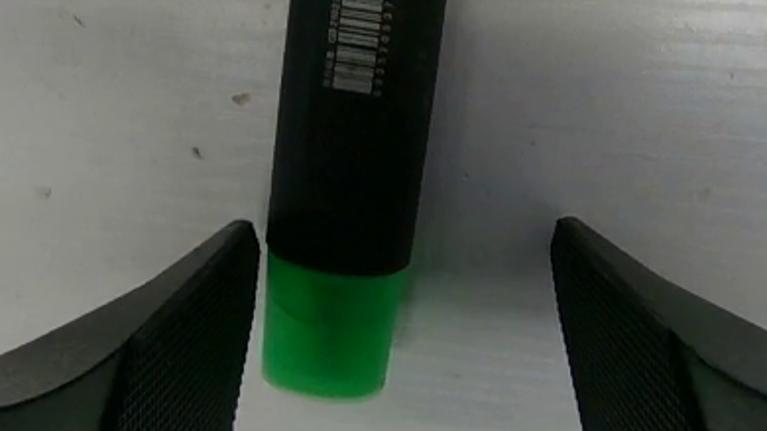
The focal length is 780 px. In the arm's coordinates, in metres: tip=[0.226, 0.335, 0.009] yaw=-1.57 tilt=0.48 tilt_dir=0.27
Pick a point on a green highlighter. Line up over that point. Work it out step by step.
Green highlighter: pixel (358, 115)
Where the gripper would land: (405, 219)
Gap right in the picture ≈ -0.005 m
Gap up in the picture ≈ 0.028 m
Picture right, in the arm's axes = (cos(yaw), sin(yaw)) = (cos(-1.57), sin(-1.57)) = (0.001, -1.000)
Picture up, in the arm's axes = (-sin(yaw), cos(yaw)) = (1.000, 0.001)
Move = gap right × picture right + gap up × picture up = -0.005 × (0.001, -1.000) + 0.028 × (1.000, 0.001) = (0.028, 0.005) m
New position = tip + move = (0.226, 0.335) + (0.028, 0.005) = (0.254, 0.340) m
Length of the move = √(0.028² + 0.005²) = 0.028 m
Lined up to begin with (within 0.02 m)? 0.028 ≥ 0.02, so no
